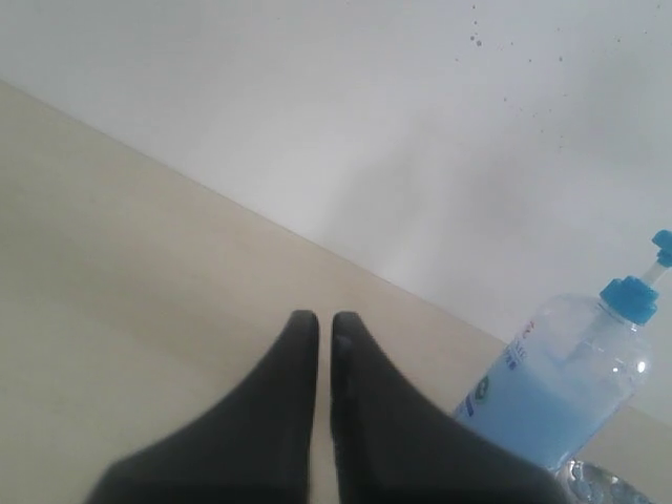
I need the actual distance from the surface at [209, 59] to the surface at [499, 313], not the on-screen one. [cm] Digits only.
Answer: 46.5
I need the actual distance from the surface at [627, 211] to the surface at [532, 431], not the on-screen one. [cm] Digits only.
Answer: 32.1
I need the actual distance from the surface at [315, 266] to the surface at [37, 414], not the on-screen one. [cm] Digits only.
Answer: 35.0
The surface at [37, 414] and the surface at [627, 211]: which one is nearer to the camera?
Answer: surface at [37, 414]
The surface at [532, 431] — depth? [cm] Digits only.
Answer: 37.3
